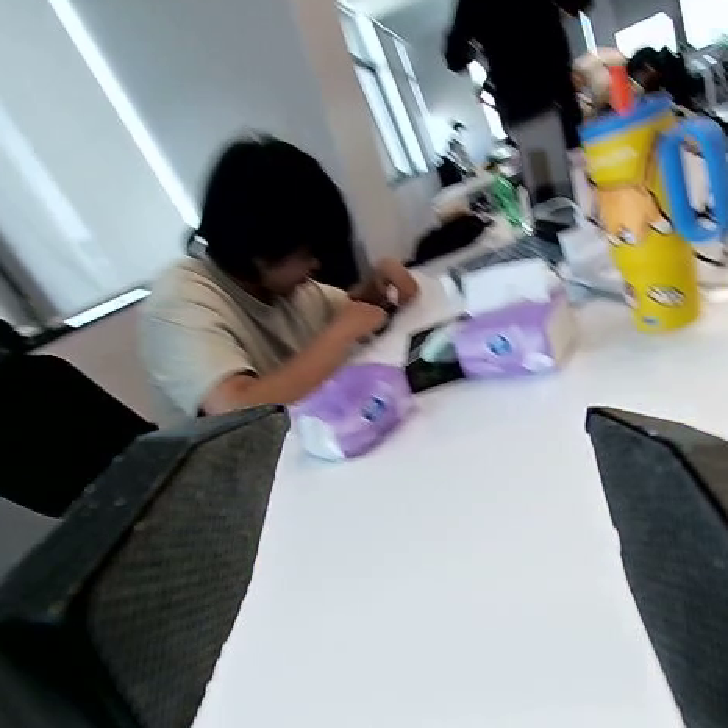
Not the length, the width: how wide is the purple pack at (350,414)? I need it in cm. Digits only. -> 9.1
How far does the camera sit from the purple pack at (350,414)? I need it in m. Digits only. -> 0.517
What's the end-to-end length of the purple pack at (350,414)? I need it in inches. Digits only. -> 5.5
